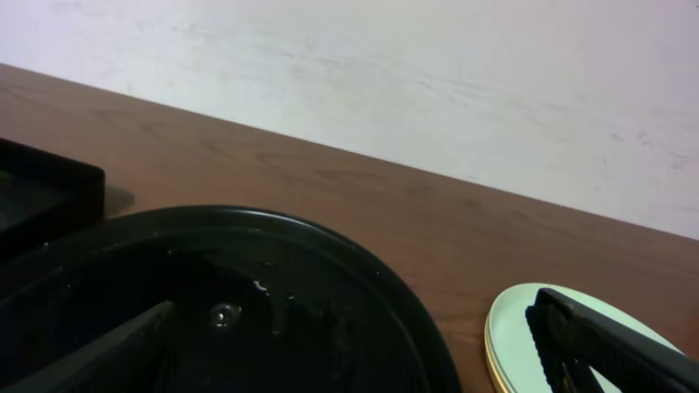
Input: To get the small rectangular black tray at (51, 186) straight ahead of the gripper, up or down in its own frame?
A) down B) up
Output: A)
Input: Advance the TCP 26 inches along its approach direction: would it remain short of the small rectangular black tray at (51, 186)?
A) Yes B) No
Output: B)
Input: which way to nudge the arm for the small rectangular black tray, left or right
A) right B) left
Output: B)
